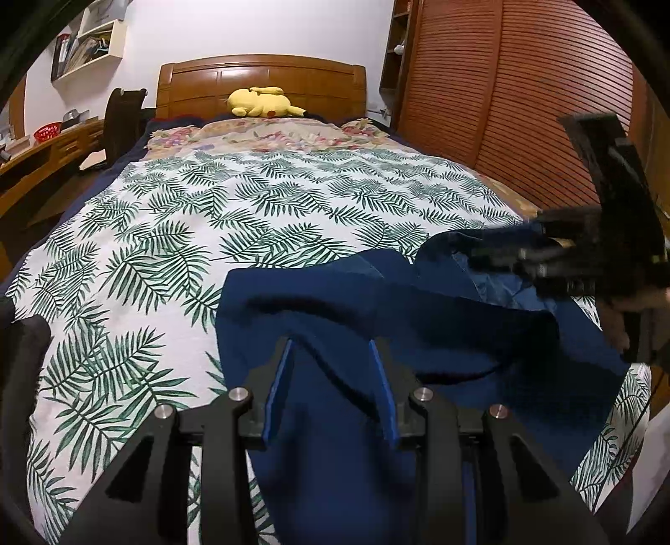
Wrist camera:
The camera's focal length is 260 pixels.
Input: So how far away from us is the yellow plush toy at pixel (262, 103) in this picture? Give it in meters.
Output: 1.196 m from the camera.
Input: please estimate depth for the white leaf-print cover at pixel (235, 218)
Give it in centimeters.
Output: Close to 40.0 cm.
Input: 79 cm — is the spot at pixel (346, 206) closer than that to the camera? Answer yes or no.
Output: Yes.
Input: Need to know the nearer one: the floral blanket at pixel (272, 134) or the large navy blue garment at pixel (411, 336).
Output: That's the large navy blue garment.
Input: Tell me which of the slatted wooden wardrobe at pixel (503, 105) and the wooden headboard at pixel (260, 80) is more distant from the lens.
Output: I'd go with the wooden headboard.
